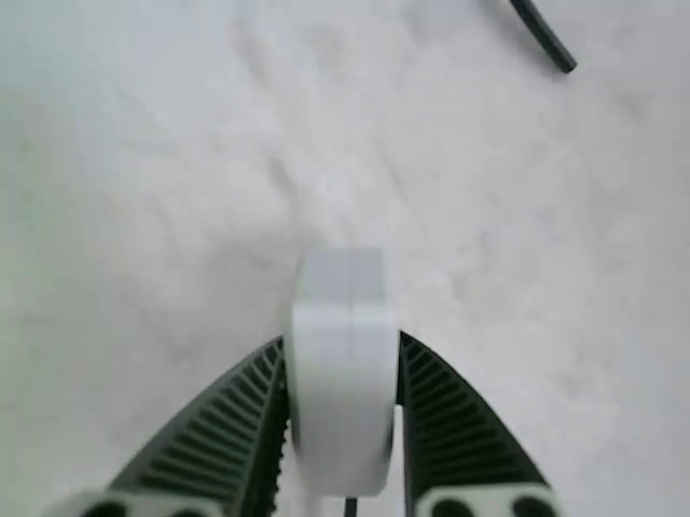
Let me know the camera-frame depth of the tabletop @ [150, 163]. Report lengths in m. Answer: 0.124
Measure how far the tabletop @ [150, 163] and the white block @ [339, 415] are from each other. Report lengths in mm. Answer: 77
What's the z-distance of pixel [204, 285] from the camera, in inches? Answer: 5.2
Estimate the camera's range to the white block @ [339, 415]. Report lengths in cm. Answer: 10.5
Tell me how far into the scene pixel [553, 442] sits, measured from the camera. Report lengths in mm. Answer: 140
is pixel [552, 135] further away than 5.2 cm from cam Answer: yes
